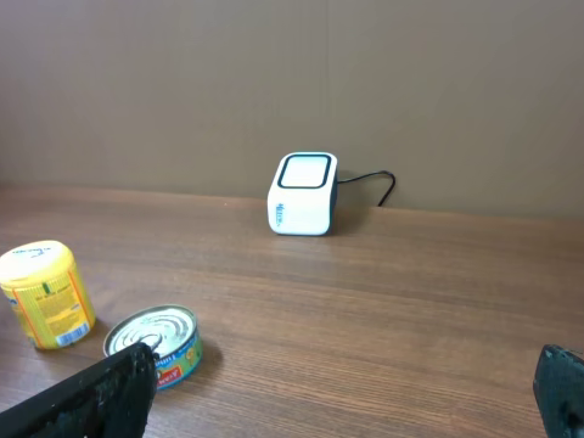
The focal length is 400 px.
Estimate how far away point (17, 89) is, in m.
0.747
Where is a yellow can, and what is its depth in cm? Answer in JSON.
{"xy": [37, 271], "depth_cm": 33.6}
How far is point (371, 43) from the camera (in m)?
0.563
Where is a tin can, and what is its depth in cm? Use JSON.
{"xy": [161, 327], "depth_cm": 34.0}
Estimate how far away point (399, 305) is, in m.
0.409
